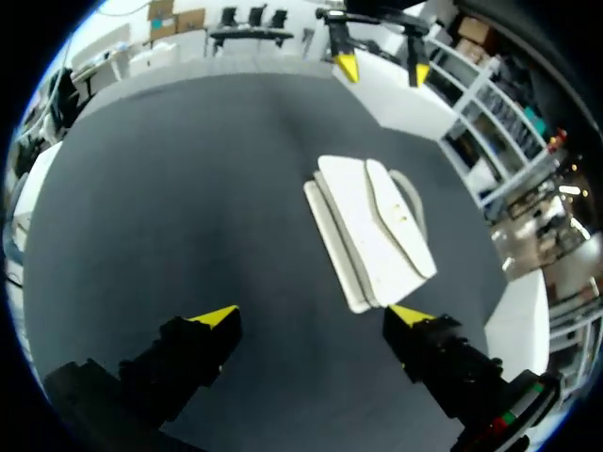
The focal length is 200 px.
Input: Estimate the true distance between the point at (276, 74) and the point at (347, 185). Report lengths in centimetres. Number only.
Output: 50.4
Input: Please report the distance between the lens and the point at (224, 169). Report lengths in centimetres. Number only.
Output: 26.6
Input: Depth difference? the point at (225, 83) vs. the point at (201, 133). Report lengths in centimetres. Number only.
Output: 9.8
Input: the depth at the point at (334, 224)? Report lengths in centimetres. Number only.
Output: 26.3
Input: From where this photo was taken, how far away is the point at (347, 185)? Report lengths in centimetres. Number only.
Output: 24.2
